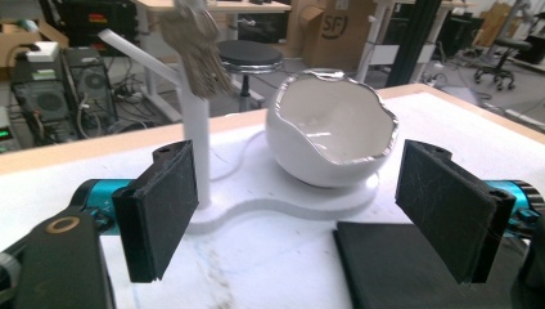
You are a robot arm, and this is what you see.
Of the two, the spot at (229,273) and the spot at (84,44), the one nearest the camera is the spot at (229,273).
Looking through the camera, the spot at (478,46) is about 3.75 m away.
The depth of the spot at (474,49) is 3.70 m.
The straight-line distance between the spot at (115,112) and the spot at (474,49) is 4.35 m.
